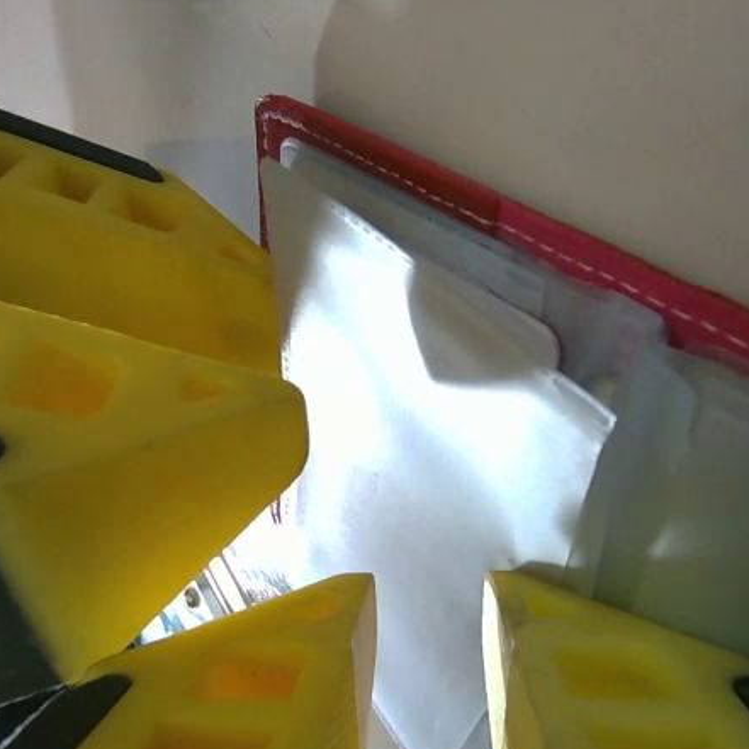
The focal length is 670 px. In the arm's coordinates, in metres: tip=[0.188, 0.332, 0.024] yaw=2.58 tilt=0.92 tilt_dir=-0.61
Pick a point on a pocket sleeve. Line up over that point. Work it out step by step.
Pocket sleeve: pixel (442, 435)
Spot straight below the gripper: (475, 581)
Gap right in the picture ≈ -0.007 m
Gap up in the picture ≈ 0.021 m
Picture right, in the arm's axes = (cos(yaw), sin(yaw)) = (cos(2.58), sin(2.58)) = (-0.846, 0.533)
Picture up, in the arm's axes = (-sin(yaw), cos(yaw)) = (-0.533, -0.846)
Move = gap right × picture right + gap up × picture up = -0.007 × (-0.846, 0.533) + 0.021 × (-0.533, -0.846) = (-0.005, -0.021) m
New position = tip + move = (0.188, 0.332) + (-0.005, -0.021) = (0.183, 0.311) m
Length of the move = √((-0.005)² + (-0.021)²) = 0.022 m
Lined up before moving (within 0.02 m)? 0.022 ≥ 0.02, so no
